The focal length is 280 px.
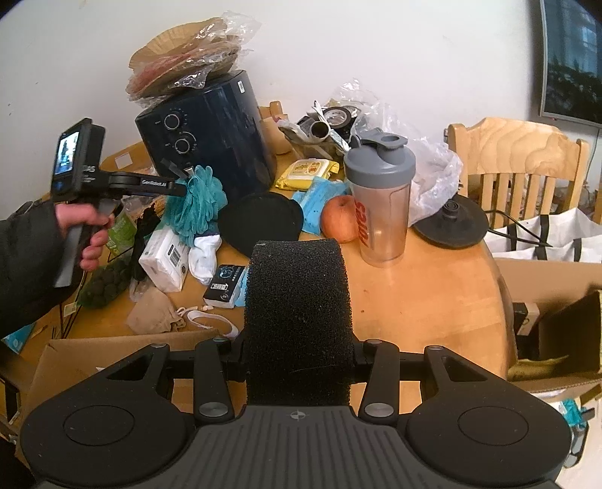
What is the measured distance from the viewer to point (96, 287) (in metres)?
0.487

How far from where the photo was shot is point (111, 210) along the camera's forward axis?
0.264 meters

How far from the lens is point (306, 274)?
0.311ft

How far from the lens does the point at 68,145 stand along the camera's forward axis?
18.9 centimetres

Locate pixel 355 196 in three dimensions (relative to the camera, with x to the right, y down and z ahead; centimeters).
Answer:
(7.4, -8.3, 34.8)

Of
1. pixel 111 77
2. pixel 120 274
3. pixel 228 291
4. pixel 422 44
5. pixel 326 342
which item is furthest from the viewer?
pixel 111 77

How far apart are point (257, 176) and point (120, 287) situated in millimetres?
380

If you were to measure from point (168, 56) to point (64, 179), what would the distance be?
31.9 centimetres

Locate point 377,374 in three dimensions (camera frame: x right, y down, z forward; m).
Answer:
(0.023, 0.031, 0.073)

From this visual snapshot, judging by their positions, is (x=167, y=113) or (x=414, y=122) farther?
(x=414, y=122)

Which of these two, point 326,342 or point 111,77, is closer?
point 326,342

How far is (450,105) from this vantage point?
728 millimetres

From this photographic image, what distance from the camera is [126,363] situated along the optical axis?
0.226 feet

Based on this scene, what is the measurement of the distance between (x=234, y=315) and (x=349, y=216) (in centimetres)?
23.3

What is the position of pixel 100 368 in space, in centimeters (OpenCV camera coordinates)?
(-21.6, 11.8, 24.1)

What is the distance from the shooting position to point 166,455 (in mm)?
41

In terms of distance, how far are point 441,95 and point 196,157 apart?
773 millimetres

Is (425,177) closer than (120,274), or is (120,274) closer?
(425,177)

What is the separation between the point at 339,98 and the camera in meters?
0.635

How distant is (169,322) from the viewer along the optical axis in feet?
1.310

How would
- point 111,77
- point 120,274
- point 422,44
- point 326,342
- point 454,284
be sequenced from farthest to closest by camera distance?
point 111,77 > point 422,44 > point 120,274 > point 454,284 > point 326,342

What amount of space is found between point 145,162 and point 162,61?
61.2cm

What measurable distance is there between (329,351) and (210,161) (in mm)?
517
